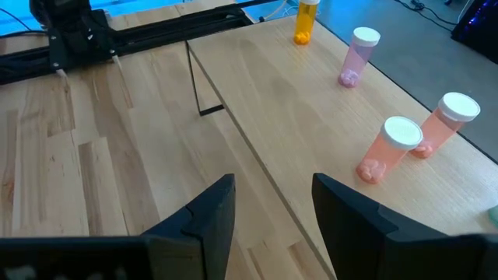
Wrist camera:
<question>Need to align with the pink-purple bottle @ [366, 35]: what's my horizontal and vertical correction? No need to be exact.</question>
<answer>Right by 10 centimetres, up by 7 centimetres</answer>
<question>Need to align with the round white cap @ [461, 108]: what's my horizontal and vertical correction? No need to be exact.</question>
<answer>Right by 15 centimetres, up by 1 centimetre</answer>
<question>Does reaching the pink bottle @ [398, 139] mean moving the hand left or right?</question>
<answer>Right</answer>
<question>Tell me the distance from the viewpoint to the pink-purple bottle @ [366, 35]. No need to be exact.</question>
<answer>25 centimetres</answer>
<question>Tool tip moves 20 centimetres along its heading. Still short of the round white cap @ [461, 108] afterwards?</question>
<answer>No</answer>
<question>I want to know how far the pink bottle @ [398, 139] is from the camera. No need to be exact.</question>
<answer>17 centimetres</answer>
